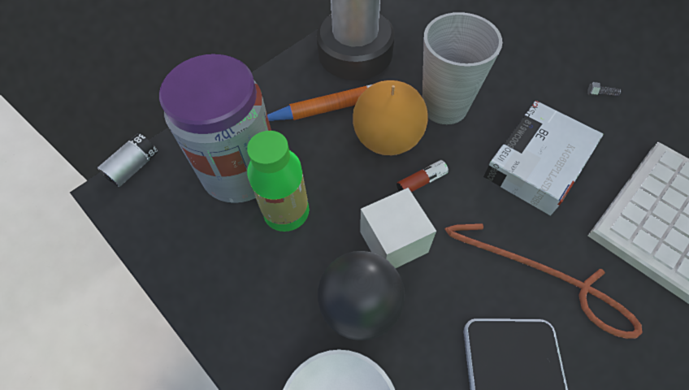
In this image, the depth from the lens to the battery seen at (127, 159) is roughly 0.42 m.
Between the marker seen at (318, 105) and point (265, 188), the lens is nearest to point (265, 188).
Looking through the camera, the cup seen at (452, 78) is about 0.39 m away.
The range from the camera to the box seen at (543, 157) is 0.40 m.
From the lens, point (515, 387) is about 0.33 m away.
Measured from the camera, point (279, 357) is 0.35 m away.
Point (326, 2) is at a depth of 1.02 m.
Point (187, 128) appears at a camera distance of 0.32 m.
